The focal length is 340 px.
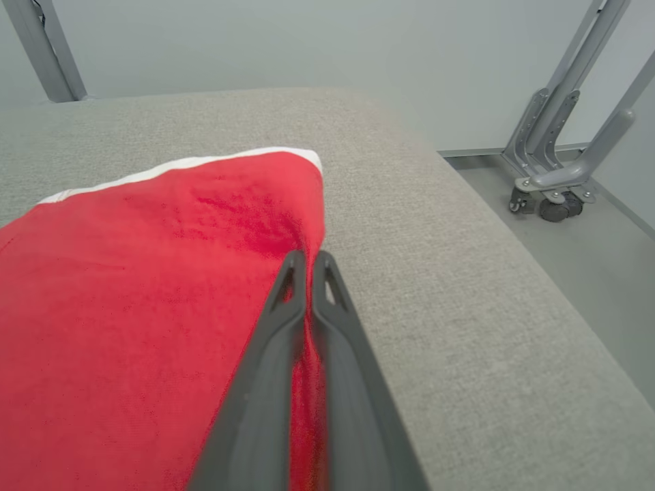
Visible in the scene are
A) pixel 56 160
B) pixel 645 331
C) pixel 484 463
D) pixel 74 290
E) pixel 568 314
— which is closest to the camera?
pixel 484 463

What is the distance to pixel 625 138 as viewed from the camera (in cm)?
81.3

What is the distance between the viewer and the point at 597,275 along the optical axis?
761 mm

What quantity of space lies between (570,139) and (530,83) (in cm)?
24.5

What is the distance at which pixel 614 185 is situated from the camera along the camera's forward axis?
81.3cm

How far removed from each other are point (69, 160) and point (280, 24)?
496mm

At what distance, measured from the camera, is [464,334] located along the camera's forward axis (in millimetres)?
165

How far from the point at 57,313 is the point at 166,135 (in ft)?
0.512

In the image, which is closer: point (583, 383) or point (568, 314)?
point (583, 383)

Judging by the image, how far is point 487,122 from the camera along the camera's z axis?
34.45 inches

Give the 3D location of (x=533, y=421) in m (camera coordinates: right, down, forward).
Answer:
(0.087, 0.075, 0.143)

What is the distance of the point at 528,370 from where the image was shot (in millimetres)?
158

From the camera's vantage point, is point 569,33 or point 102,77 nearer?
point 102,77

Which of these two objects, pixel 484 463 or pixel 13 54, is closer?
pixel 484 463

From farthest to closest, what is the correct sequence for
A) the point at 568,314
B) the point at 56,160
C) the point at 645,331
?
the point at 645,331, the point at 56,160, the point at 568,314

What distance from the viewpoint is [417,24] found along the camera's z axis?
0.639 m

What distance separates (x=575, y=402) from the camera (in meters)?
0.151

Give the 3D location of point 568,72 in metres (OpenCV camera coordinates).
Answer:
(0.588, -0.424, 0.815)

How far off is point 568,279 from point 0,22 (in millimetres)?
1151

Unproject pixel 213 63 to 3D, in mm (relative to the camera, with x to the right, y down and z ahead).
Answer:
(-207, -331, 587)

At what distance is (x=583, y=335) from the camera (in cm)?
17.5

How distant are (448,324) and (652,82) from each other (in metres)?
0.955

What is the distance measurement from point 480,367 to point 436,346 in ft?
0.070
